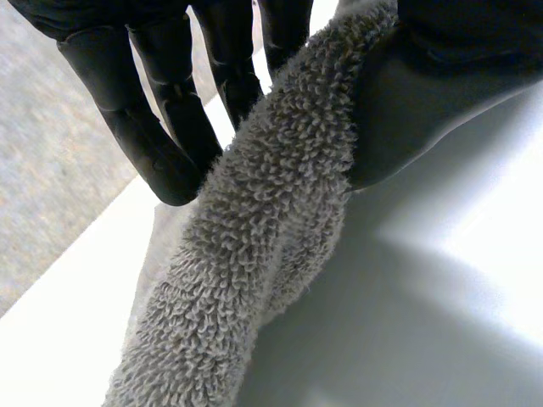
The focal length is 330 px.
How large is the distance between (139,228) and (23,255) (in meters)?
0.32

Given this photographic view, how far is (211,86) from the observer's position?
2.365ft

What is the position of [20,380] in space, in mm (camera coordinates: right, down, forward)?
(-262, 182, 345)

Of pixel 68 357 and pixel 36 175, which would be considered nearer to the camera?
pixel 68 357

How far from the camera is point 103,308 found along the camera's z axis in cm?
33.9

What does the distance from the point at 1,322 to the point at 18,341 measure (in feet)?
0.59

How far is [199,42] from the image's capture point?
2.261 ft

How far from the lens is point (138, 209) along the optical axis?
503mm

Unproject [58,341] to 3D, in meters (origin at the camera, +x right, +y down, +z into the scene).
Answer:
(-0.229, 0.144, 0.353)

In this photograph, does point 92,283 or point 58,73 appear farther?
point 58,73

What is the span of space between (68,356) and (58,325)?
8.9 centimetres

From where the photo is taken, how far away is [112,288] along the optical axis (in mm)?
360

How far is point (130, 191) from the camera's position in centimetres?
62.1

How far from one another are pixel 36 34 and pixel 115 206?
1.019ft

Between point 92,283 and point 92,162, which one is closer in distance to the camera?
point 92,283

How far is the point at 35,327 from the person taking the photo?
43.2 centimetres

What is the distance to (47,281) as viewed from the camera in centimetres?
55.2
